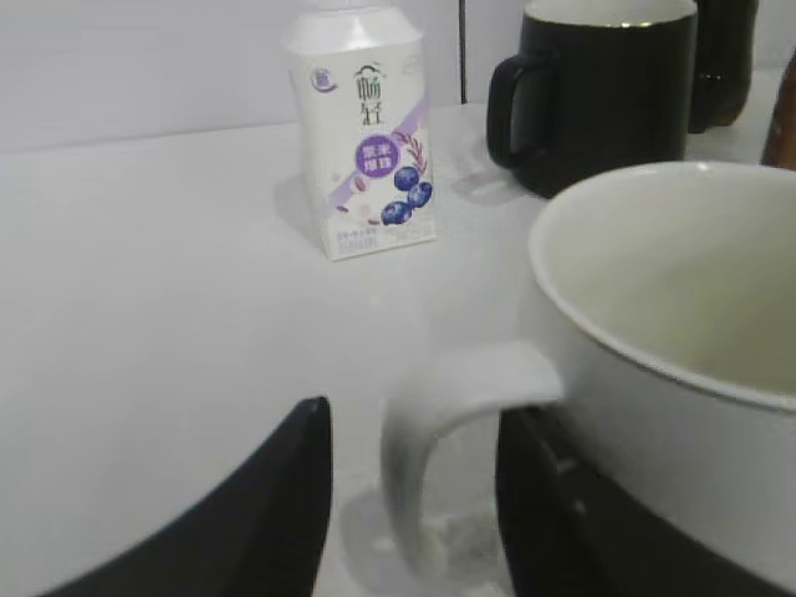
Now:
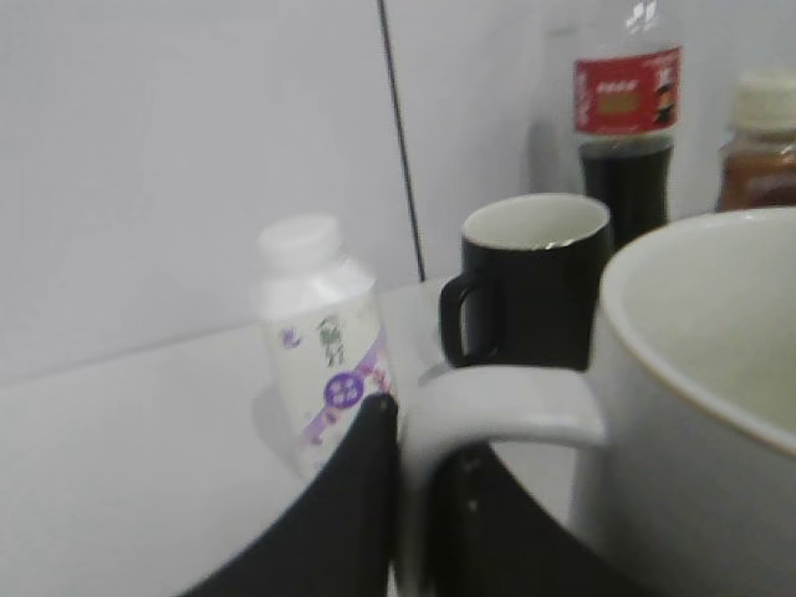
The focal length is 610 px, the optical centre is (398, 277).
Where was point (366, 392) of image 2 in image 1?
[401, 163]
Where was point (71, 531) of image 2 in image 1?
[82, 275]
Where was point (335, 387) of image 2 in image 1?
[368, 150]
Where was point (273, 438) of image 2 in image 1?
[294, 219]
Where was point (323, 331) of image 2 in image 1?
[361, 80]
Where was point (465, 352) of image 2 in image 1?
[513, 149]
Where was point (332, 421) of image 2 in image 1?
[361, 189]
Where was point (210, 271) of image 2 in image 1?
[239, 59]
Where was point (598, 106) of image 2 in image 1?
out of view
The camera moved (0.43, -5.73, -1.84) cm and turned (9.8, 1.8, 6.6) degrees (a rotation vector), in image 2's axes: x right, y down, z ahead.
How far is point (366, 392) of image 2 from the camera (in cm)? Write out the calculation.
Match in image 1: (401, 163)
Lens distortion: small
Without the rotation = (401, 163) rotated by (-9.8, -1.8, -6.6) degrees = (375, 270)
Disparity in y = 270 - 392 = -122 px
Pixels from centre = 270 - 277 = -7 px
Depth = (focal length * move down - pixels from centre * move ahead) / disparity = (610 * (-5.73) - (-7) * (-1.84)) / (-122) = (-3495.3 - 12.88) / (-122) = -3508.18 / (-122) = 28.8 cm
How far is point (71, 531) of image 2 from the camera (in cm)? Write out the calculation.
Match in image 1: (82, 275)
Lens distortion: small
Without the rotation = (82, 275) rotated by (-9.8, -1.8, -6.6) degrees = (59, 420)
Disparity in y = 420 - 531 = -111 px
Pixels from centre = 420 - 277 = 143 px
Depth = (focal length * move down - pixels from centre * move ahead) / disparity = (610 * (-5.73) - 143 * (-1.84)) / (-111) = (-3495.3 - (-263.12)) / (-111) = -3232.18 / (-111) = 29.1 cm
